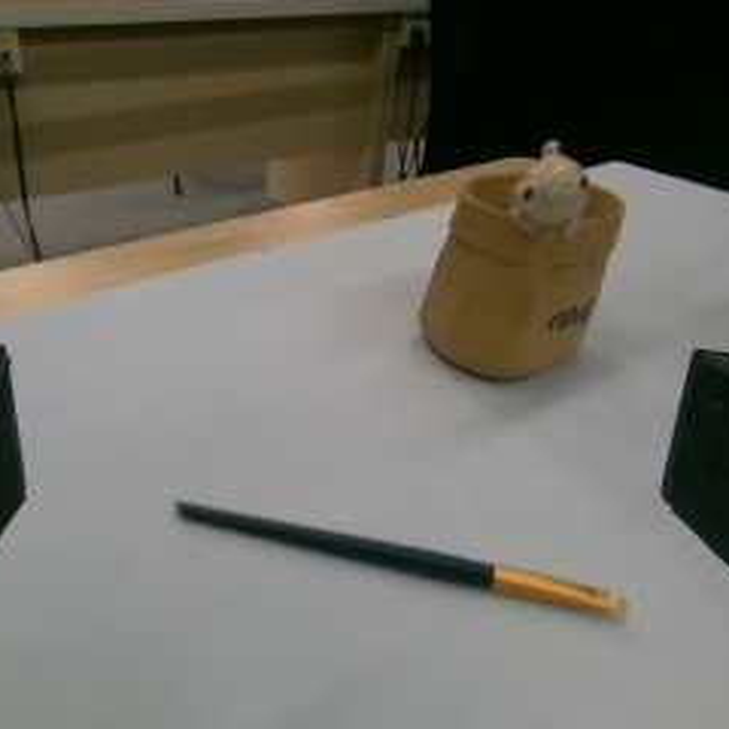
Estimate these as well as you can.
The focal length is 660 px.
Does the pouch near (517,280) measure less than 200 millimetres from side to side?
yes
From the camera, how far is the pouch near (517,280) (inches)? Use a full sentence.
The pouch near (517,280) has a depth from the camera of 11.1 inches.
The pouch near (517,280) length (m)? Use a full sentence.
Along its longest axis, the pouch near (517,280) measures 0.103 metres.
